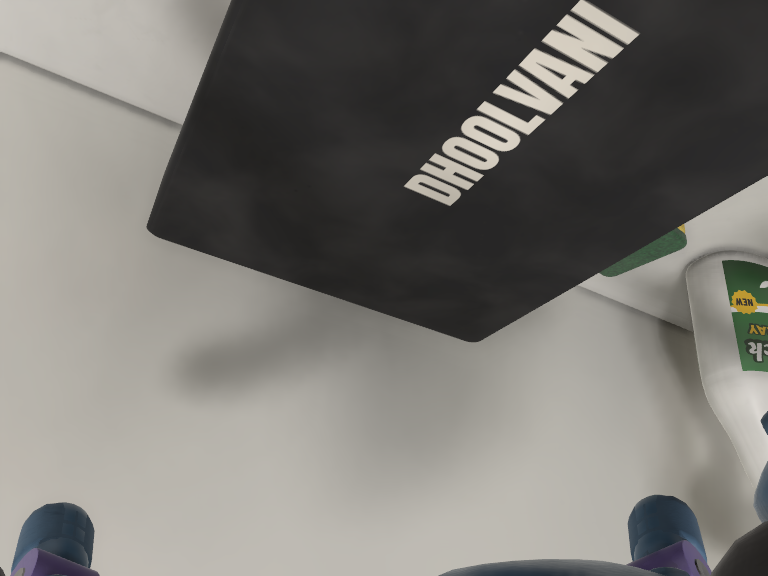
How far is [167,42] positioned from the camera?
0.374 metres

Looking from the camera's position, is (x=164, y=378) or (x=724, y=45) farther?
(x=164, y=378)

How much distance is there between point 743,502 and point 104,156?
1.826ft

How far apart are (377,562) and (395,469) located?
5.5 centimetres

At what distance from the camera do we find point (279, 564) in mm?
353

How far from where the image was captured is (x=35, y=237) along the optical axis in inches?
14.23

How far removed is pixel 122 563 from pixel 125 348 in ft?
0.359

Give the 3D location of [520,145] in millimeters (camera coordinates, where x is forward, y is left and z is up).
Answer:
(248, -51, 54)

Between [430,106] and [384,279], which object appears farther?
[384,279]

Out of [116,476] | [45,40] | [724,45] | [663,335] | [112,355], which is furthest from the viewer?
[663,335]

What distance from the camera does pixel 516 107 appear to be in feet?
0.761

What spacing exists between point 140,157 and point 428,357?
0.228 m

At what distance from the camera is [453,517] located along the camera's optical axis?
414 millimetres

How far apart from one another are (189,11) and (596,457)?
1.328 ft

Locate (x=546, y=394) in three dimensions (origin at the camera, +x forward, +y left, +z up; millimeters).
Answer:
(494, -122, -80)

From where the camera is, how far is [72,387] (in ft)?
1.114

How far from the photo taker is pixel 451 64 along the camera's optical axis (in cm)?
21.8

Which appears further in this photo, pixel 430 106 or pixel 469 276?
pixel 469 276

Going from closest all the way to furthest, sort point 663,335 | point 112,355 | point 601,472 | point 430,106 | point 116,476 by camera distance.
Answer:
point 430,106 < point 116,476 < point 112,355 < point 601,472 < point 663,335

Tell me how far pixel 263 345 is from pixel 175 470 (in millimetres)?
89

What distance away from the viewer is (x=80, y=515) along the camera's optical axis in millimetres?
212

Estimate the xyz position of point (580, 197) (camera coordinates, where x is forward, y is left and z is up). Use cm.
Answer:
(27.1, -8.1, 3.7)

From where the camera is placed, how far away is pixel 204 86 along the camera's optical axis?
9.37 inches
